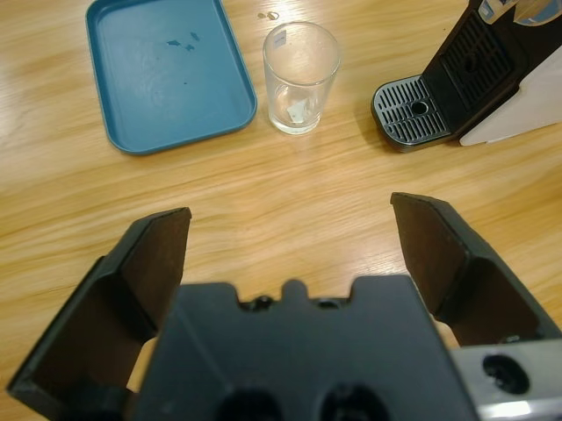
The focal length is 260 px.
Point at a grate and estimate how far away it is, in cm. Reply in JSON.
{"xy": [475, 61], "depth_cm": 24.2}
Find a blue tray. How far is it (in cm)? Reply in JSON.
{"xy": [172, 79], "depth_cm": 31.4}
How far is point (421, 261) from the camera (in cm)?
9.4
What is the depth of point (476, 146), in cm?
32.4
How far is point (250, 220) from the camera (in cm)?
28.5
